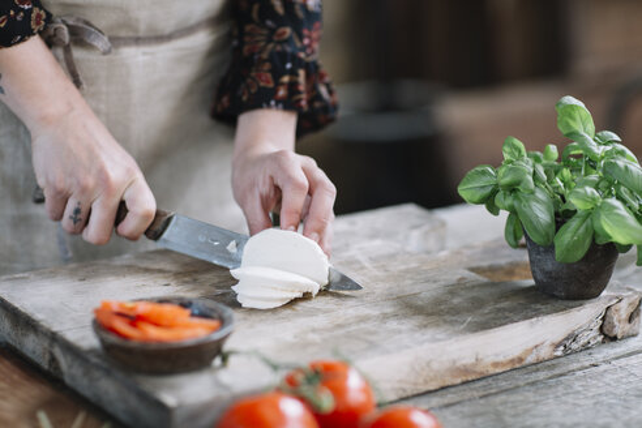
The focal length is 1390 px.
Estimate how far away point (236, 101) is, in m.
1.530
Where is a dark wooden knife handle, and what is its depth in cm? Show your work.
Position in the image: (122, 215)
Edge pixels: (33, 193), (168, 225)
Size in the image = sqrt((168 - 33)**2 + (225 - 193)**2) = 139 px
Real size ~ 13.6 cm
Distance = focal length * real size / size in the image = 1390 * 13.6 / 139 = 136.0 cm
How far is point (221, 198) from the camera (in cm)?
165.8
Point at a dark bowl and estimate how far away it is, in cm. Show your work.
Position in the image: (171, 350)
Edge pixels: (110, 356), (232, 326)
Size in the image = sqrt((232 - 110)**2 + (356 - 326)**2) = 126 px
Real size ~ 10.0 cm
Distance = focal length * real size / size in the image = 1390 * 10.0 / 126 = 110.3 cm
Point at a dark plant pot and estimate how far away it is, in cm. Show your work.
Position in the image: (572, 273)
Edge pixels: (531, 270), (612, 273)
Size in the image = sqrt((612 - 531)**2 + (273 - 270)**2) = 81 px
Real size ~ 7.4 cm
Distance = focal length * real size / size in the image = 1390 * 7.4 / 81 = 127.0 cm
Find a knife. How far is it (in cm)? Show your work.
Position in the image: (210, 244)
Edge pixels: (116, 213), (359, 289)
Size in the image = sqrt((359 - 116)**2 + (289 - 213)**2) = 255 px
Real size ~ 24.7 cm
Distance = focal length * real size / size in the image = 1390 * 24.7 / 255 = 134.6 cm
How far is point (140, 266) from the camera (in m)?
1.385
